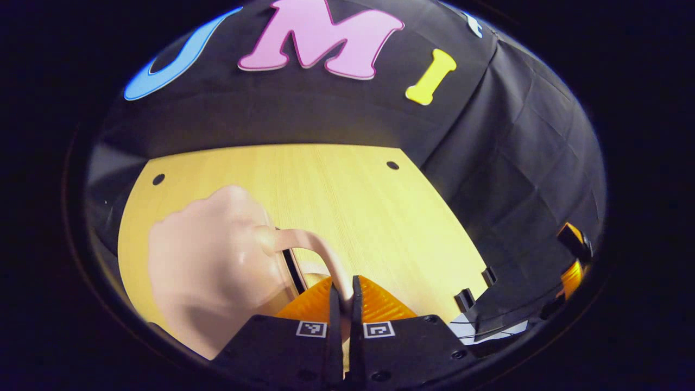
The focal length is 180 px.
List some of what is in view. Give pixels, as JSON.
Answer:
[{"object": "yellow table", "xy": [347, 179]}, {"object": "suitcase", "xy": [212, 260]}]

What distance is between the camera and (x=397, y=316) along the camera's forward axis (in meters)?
0.073

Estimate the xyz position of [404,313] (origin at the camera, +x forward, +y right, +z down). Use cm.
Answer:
(7.6, 3.3, 7.6)

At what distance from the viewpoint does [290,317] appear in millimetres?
71

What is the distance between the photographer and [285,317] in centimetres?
7.0

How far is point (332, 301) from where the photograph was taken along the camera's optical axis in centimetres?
9.2

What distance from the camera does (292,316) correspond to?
7.3 centimetres

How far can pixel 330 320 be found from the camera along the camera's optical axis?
0.234 ft

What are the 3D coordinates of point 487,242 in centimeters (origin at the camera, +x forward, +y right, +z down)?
(78.4, 86.9, 31.1)

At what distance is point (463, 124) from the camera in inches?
25.30

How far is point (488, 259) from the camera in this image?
0.817 metres
